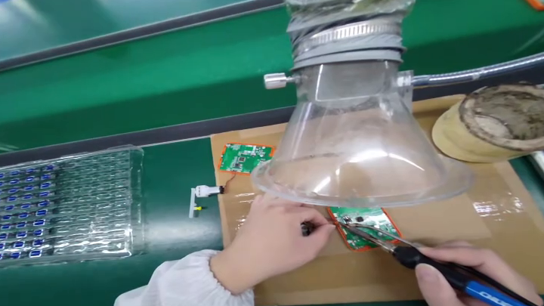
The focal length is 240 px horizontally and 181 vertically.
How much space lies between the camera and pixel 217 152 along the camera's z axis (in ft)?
1.181

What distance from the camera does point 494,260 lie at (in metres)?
0.205

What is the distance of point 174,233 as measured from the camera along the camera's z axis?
32.8 centimetres

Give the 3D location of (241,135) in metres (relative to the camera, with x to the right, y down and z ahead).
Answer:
(-0.049, -0.035, 0.368)

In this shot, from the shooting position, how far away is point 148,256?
31.7cm

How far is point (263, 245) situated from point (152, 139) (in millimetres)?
300

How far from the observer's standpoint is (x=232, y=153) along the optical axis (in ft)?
1.148

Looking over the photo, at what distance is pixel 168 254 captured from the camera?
1.031 feet

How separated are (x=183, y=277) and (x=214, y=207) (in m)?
0.131

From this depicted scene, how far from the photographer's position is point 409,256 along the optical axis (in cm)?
22.8

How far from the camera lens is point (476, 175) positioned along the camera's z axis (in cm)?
31.8

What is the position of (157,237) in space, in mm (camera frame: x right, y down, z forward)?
(-170, 166, 330)

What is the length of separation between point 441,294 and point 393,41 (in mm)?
252

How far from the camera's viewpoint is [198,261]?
0.789ft

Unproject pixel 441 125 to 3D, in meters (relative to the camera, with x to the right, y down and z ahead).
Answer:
(0.205, -0.042, 0.323)
